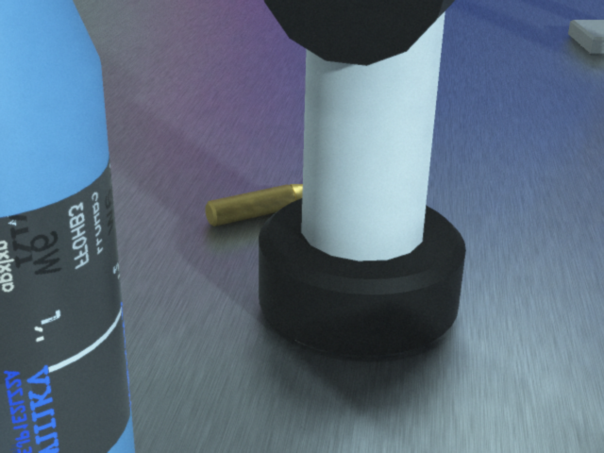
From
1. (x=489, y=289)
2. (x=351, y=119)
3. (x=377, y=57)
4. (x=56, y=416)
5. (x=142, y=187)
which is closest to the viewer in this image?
(x=56, y=416)

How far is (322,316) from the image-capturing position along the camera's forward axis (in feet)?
1.055

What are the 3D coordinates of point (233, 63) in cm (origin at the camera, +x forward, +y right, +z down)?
(65.7, -5.2, -12.3)

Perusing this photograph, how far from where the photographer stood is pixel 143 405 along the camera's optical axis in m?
0.303

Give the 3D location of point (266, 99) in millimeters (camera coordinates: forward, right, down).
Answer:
(587, -24, -86)

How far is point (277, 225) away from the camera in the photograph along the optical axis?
0.351 m

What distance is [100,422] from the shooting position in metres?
0.219

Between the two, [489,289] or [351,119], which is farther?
[489,289]

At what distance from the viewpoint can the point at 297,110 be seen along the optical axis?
569mm

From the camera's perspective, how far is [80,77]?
18.3 centimetres

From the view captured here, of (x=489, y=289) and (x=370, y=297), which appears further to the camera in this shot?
(x=489, y=289)

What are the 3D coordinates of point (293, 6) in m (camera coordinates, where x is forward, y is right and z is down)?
(0.280, -0.003, -0.071)

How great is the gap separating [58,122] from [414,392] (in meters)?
0.181

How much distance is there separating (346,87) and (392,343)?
0.320ft

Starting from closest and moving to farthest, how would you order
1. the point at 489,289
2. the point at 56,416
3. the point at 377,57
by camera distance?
the point at 56,416
the point at 377,57
the point at 489,289

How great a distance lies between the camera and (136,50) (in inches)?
26.84

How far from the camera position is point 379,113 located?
0.300 meters

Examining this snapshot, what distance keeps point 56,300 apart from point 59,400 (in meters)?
0.027

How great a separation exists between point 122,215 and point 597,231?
23.5 centimetres

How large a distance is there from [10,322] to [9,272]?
1.2cm

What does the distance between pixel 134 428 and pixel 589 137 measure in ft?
1.190

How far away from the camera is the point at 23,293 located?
188 mm
